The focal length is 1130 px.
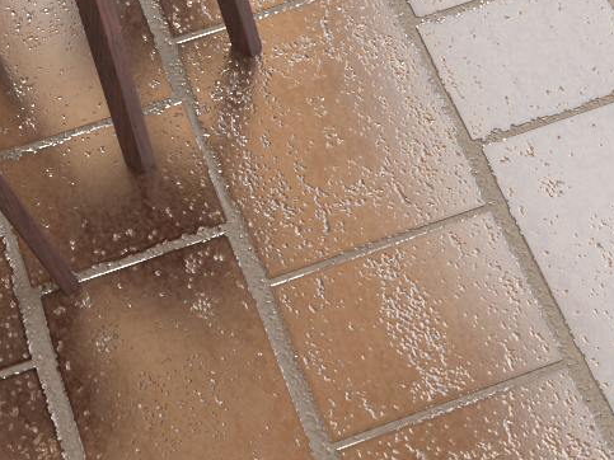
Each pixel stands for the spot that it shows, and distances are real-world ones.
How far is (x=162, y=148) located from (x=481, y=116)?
22.7 inches

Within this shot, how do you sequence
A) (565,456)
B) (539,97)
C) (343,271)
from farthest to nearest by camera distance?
(539,97) → (343,271) → (565,456)

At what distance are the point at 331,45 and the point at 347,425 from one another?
0.72 metres

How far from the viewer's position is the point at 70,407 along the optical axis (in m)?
1.82

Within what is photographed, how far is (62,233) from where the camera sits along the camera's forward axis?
1.94 m

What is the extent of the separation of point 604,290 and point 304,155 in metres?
0.56

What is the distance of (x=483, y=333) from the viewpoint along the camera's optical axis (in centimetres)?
189

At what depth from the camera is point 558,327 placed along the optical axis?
1893mm

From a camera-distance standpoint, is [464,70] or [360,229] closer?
[360,229]

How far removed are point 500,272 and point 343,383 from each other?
33cm

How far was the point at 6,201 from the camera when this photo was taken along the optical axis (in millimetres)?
1615

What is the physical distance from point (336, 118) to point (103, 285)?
52 cm

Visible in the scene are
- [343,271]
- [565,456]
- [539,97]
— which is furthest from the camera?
[539,97]

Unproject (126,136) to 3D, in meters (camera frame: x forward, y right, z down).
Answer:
(1.92, -0.31, -0.16)

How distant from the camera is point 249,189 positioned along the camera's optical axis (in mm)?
1985

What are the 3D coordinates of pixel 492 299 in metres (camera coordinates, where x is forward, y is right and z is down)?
(1.91, 0.31, 0.12)

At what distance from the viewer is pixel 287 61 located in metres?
2.10

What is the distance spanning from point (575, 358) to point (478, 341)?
158 mm

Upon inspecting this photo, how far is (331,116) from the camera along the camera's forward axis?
80.7 inches

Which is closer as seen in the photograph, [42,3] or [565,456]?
[565,456]

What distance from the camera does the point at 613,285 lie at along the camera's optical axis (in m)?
1.93

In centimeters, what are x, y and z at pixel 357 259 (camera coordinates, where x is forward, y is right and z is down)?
(194, 9, 5)

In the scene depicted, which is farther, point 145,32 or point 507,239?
point 145,32
